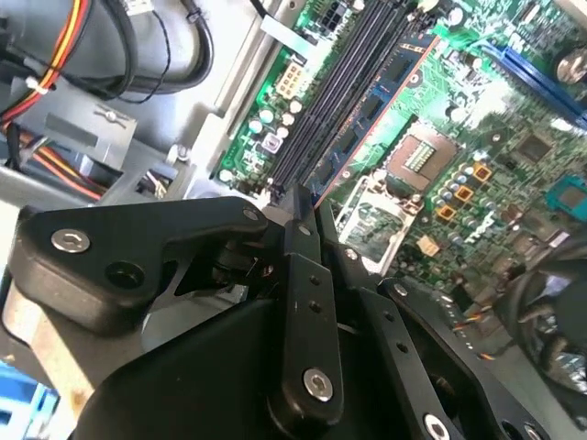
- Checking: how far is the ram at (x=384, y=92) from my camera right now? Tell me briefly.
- The z-distance from the camera to the ram at (x=384, y=92) is 145 mm.
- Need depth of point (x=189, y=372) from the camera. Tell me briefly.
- From the viewpoint of this photo, point (x=189, y=372) is 62 mm away.
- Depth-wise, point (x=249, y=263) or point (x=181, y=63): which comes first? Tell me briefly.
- Depth-wise, of point (x=249, y=263) and point (x=181, y=63), the nearer is point (x=249, y=263).
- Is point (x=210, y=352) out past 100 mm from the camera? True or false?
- false
